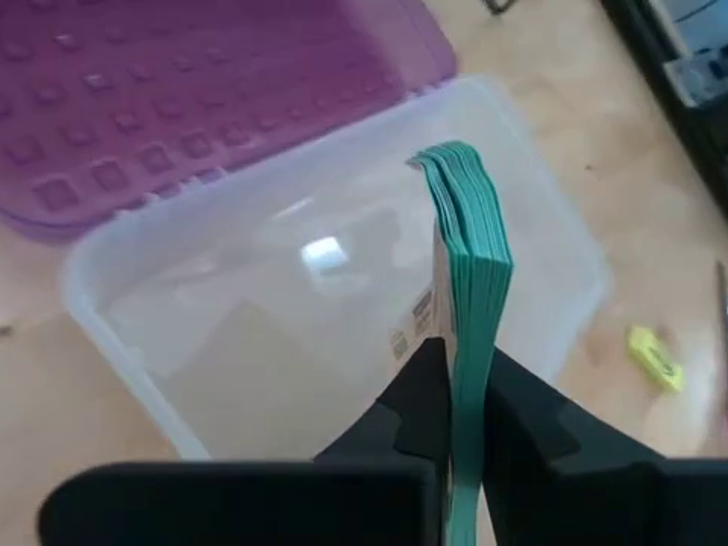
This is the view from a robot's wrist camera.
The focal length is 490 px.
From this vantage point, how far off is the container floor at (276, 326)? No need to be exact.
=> Somewhere near 19 cm.
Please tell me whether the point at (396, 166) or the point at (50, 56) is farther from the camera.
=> The point at (396, 166) is further away.
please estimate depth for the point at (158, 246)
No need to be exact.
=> Looks like 16 cm.
